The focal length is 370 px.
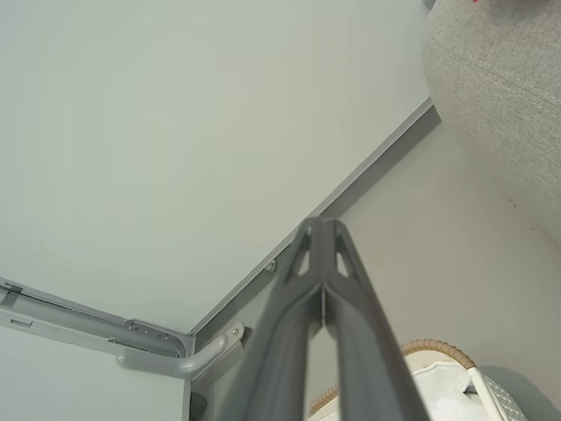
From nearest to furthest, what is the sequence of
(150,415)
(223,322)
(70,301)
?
(150,415) < (70,301) < (223,322)

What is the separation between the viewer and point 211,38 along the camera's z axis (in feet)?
2.00

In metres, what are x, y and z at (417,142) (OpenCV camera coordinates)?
(0.304, -0.150, 0.794)

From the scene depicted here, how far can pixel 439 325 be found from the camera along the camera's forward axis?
55.1 centimetres

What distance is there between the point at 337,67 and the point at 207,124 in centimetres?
25.6

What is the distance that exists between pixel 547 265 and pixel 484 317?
0.11m

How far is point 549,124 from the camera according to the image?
0.689 feet

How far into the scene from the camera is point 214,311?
1.00 meters

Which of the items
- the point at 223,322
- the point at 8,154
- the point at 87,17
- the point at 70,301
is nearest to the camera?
the point at 87,17

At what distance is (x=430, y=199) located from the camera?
68.9cm

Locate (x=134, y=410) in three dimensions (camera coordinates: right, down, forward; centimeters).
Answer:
(-31.6, 43.5, 79.1)

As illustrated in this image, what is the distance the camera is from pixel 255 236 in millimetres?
858

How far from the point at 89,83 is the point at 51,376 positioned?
567mm

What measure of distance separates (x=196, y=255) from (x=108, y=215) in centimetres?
20.7

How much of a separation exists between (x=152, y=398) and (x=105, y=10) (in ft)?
2.54

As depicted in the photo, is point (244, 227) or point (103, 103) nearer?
point (103, 103)

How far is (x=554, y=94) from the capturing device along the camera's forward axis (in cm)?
20.4

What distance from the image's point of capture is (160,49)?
61.2 centimetres

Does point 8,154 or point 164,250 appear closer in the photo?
point 8,154

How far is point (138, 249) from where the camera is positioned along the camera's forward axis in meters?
0.85

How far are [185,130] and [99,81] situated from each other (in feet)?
0.50

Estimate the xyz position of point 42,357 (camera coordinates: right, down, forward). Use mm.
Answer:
(-479, 297, 751)
